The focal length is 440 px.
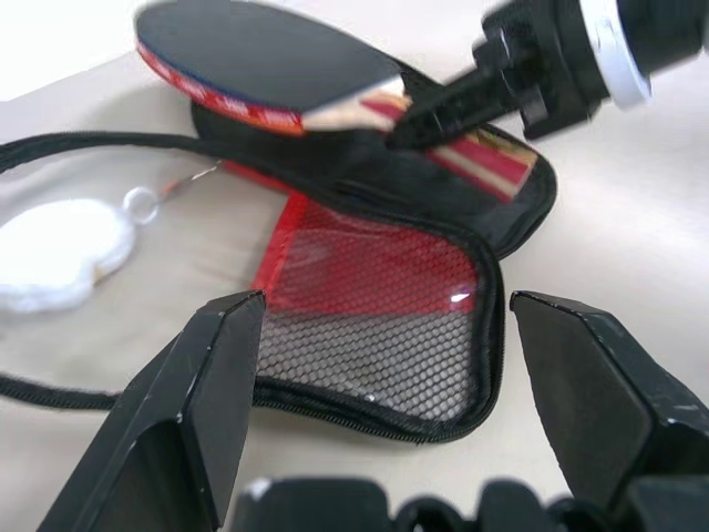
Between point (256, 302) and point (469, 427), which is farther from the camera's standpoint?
point (469, 427)

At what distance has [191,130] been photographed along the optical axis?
30.0cm

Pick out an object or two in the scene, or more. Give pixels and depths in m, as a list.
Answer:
- open case [377, 334]: 0.208 m

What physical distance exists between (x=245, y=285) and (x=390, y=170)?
114 mm

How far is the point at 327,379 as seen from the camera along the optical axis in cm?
18.9

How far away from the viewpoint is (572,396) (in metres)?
0.076

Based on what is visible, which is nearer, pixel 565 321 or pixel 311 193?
pixel 565 321

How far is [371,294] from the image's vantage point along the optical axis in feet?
0.721

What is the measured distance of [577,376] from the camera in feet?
0.245

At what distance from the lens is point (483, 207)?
0.854 ft

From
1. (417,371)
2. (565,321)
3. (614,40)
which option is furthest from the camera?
(417,371)

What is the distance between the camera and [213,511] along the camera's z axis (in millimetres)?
66

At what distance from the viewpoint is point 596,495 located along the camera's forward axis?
69 millimetres

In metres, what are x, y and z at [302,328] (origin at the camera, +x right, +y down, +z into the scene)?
(-0.024, 0.029, 0.207)

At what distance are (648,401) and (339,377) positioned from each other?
0.141 meters

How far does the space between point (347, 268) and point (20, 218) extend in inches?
6.47

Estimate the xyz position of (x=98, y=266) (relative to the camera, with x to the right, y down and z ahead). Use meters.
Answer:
(-0.129, -0.001, 0.218)

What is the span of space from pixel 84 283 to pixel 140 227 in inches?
1.96
